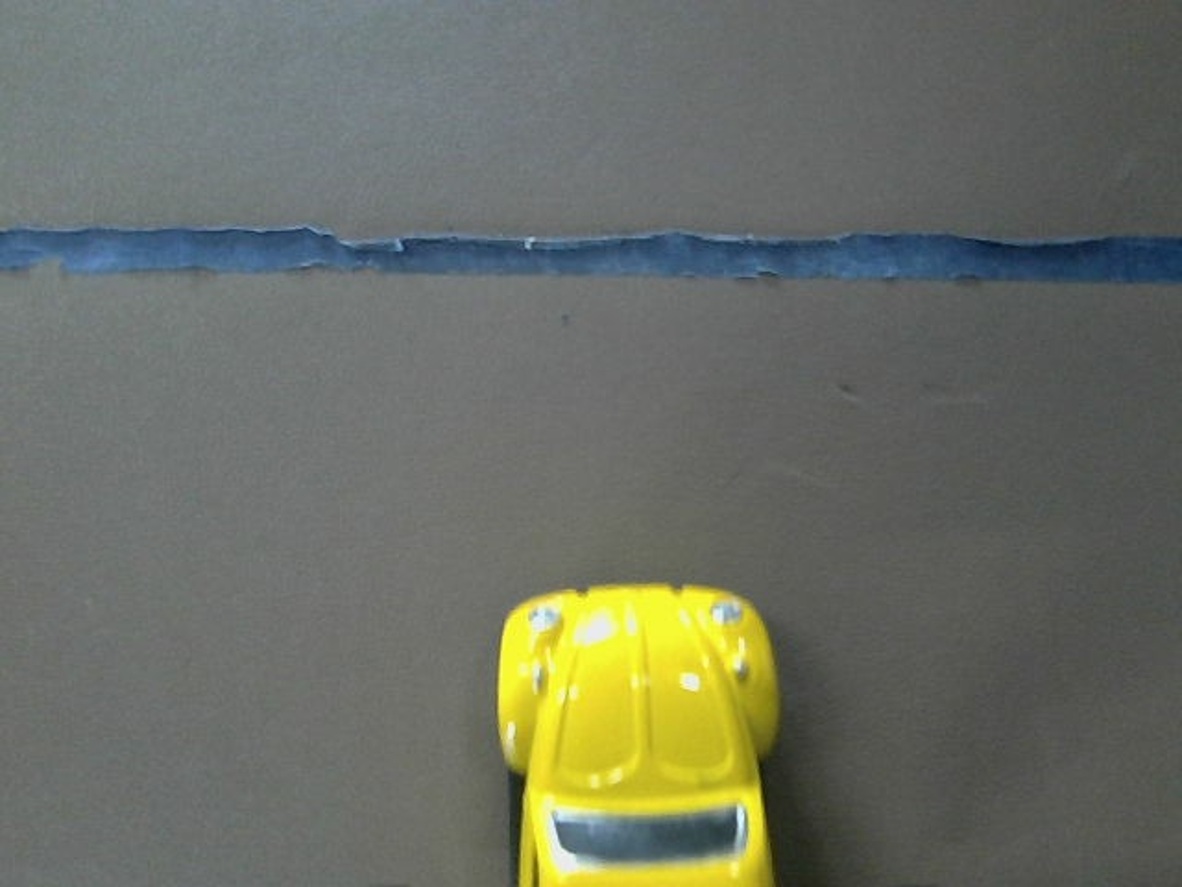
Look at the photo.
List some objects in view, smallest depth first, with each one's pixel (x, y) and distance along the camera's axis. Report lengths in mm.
1. yellow toy car: [636, 721], 130 mm
2. blue tape strip: [904, 255], 175 mm

